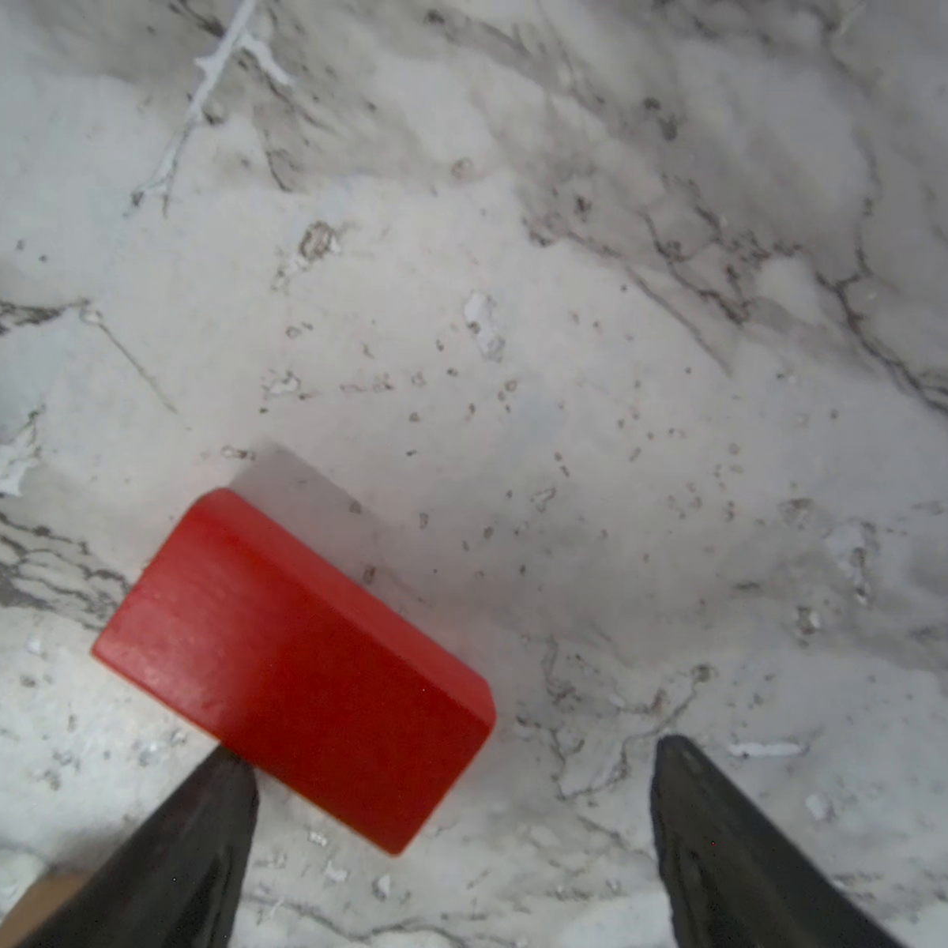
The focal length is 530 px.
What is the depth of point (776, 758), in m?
0.111
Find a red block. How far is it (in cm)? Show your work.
Position in the image: (259, 643)
Endpoints: (150, 564), (454, 781)
Size in pixels = √((454 − 150)² + (781 − 564)²) = 374 px
Real size ≈ 5.9 cm
Distance = focal length × real size / size in pixels = 530 × 5.9 / 374 = 8.4 cm
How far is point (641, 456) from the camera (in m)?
0.103
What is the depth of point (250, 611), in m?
0.084
